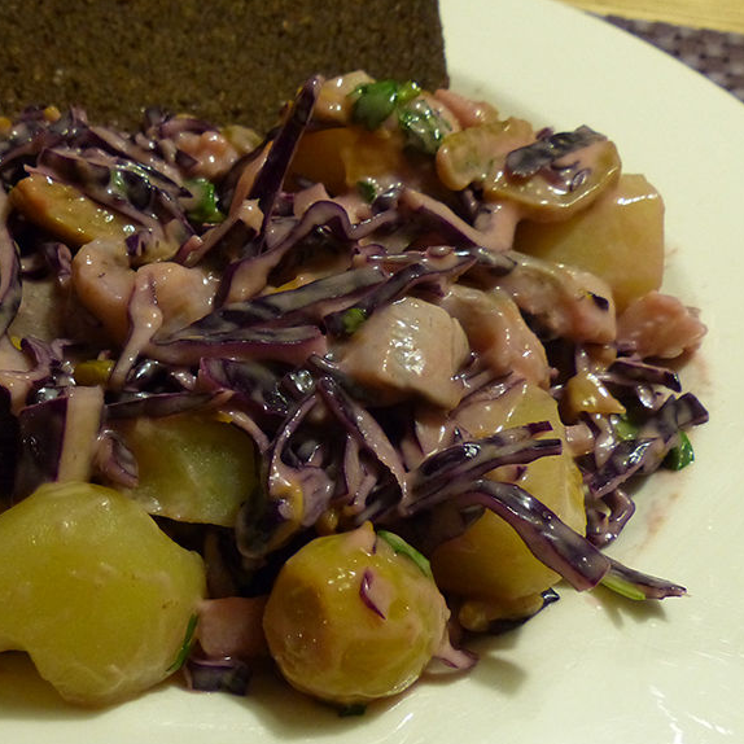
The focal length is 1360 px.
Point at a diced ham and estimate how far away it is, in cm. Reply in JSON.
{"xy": [407, 353], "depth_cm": 22.6}
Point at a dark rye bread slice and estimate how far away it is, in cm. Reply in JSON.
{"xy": [195, 7], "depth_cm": 31.6}
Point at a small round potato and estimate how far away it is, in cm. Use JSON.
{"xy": [73, 594], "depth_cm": 19.9}
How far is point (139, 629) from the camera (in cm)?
20.3
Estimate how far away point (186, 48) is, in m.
0.31
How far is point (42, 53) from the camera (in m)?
0.31
